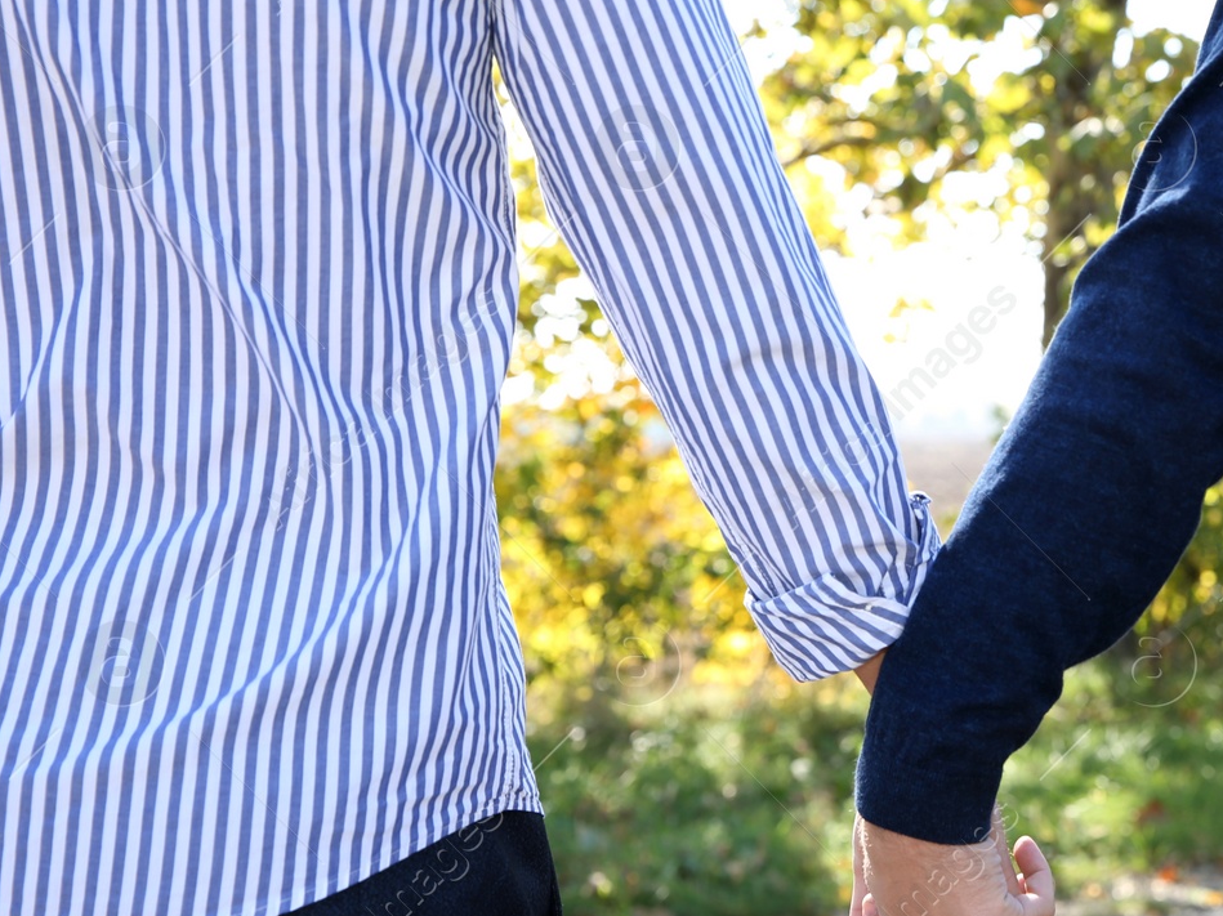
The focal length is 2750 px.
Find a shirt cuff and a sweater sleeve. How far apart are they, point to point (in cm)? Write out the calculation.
Shirt cuff: at (847, 610), depth ≈ 144.2 cm
Sweater sleeve: at (1160, 338), depth ≈ 137.7 cm
Gap in the image plane ≈ 21.2 cm
Depth gap = 144.2 - 137.7 = 6.5 cm
Straight-line distance = √(gap in the image plane² + depth gap²) = √(21.2² + 6.5²) = 22.2 cm
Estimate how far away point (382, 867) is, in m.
1.26
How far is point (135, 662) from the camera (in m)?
1.23
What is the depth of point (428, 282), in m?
1.30
